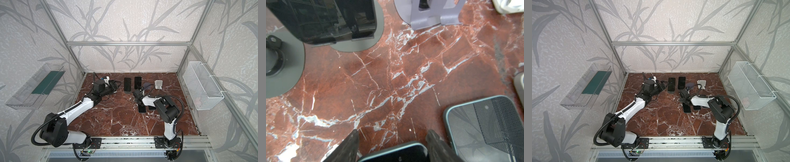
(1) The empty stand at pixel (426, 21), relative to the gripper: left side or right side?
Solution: right
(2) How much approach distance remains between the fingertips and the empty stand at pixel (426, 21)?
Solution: around 2.5 inches
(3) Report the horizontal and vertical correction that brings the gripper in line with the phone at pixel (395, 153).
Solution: right 0.2 inches, then down 0.4 inches
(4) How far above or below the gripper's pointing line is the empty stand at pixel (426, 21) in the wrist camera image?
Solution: up 3.9 inches
